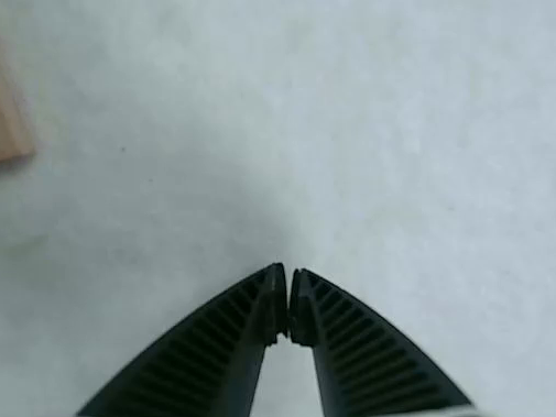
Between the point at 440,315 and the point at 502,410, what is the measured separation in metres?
0.036

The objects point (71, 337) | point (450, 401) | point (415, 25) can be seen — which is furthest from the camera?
point (71, 337)

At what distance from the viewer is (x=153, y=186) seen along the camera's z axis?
4.79 inches

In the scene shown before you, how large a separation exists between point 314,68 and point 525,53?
0.047m

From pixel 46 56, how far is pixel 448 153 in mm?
94

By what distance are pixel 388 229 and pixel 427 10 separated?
0.051 m

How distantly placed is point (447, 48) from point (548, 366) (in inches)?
3.50

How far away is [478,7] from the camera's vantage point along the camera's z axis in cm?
10.6

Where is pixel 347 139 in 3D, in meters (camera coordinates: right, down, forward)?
(0.016, -0.016, 0.116)

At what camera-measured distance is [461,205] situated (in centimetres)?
11.9

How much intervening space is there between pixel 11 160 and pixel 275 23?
0.068 meters

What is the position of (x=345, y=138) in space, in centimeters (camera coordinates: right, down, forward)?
(1.6, -1.7, 11.6)

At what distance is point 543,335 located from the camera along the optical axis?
0.128 metres

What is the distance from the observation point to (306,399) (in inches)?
5.43

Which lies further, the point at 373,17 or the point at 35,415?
the point at 35,415

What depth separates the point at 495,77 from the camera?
4.33 inches

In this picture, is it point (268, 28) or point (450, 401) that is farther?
point (268, 28)

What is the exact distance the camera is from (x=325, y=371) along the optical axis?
0.301 ft

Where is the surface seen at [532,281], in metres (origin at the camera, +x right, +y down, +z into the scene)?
(0.065, 0.019, 0.123)

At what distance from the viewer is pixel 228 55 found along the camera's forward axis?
0.368ft

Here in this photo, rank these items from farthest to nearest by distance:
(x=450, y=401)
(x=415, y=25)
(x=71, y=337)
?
(x=71, y=337) → (x=415, y=25) → (x=450, y=401)

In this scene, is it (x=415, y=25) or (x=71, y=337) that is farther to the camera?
(x=71, y=337)

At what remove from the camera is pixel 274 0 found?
0.108 meters
